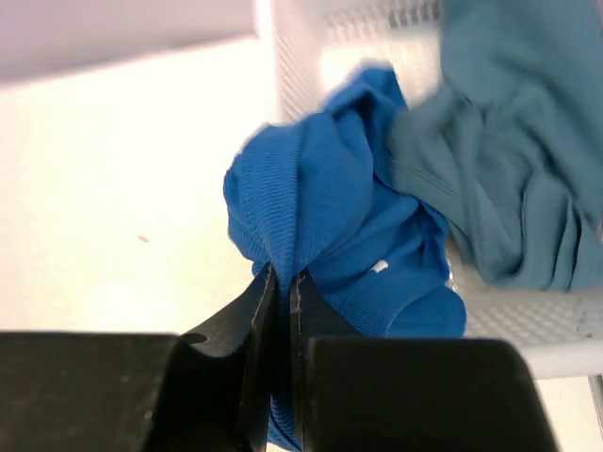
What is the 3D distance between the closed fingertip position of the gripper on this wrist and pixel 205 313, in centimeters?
23.8

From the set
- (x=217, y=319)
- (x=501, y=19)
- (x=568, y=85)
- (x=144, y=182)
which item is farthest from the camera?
(x=144, y=182)

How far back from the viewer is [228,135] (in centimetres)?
40.0

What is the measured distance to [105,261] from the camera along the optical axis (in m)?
0.395

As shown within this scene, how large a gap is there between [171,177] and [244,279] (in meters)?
0.143

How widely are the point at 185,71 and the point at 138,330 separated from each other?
0.296 metres

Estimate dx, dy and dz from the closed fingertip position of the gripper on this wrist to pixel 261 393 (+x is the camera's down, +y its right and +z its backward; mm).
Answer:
(20, -3, 67)

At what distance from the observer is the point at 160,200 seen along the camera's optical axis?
0.398 metres

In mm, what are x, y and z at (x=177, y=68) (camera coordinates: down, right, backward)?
(-194, -147, -434)

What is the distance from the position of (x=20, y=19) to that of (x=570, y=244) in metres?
0.557

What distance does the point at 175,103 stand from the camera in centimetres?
42.2

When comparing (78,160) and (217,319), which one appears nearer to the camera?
(217,319)

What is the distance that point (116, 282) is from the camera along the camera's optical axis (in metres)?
0.387

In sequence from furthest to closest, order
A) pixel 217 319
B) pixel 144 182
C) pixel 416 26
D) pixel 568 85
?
pixel 144 182 → pixel 416 26 → pixel 568 85 → pixel 217 319

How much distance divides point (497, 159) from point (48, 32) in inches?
18.76

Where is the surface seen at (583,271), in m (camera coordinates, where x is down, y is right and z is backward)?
(0.029, 0.207, -0.267)

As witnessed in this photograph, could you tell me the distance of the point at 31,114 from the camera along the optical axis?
46.1cm

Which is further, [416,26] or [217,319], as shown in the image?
[416,26]

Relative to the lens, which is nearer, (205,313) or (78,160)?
(205,313)

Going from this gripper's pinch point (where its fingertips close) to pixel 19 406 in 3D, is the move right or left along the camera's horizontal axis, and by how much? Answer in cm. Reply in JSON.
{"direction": "left", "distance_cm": 1.7}

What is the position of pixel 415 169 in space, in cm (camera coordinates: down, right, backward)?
(-4.7, 8.5, -27.6)

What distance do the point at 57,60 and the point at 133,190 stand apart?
0.199m

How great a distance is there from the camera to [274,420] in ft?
0.345

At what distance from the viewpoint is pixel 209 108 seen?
1.351ft

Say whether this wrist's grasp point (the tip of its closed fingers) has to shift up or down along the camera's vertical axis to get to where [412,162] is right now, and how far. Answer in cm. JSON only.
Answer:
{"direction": "up", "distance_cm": 6.8}

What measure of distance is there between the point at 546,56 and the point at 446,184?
0.129 metres

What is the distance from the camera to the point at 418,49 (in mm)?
376
